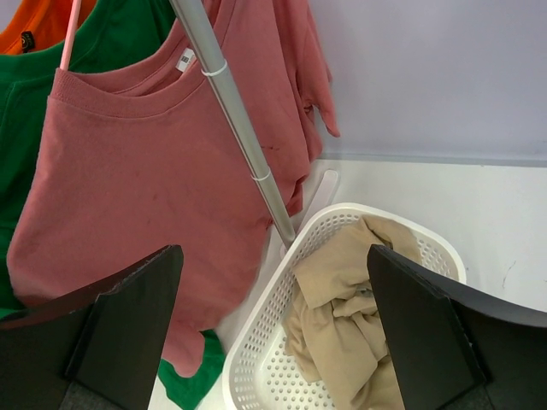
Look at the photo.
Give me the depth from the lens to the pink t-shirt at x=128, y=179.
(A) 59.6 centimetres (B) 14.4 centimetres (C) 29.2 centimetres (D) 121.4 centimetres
(C)

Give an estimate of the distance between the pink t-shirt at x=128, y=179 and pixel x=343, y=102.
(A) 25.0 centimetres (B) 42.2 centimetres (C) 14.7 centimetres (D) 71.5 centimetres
(B)

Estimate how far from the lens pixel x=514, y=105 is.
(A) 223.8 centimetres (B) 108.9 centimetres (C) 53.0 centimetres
(C)

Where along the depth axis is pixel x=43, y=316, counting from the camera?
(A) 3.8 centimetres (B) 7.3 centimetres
(B)

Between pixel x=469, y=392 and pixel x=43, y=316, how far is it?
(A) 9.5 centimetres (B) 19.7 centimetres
(A)

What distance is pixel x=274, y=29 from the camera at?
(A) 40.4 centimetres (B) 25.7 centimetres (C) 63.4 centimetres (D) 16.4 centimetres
(A)

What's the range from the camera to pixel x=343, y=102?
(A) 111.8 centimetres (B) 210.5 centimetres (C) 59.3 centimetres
(C)

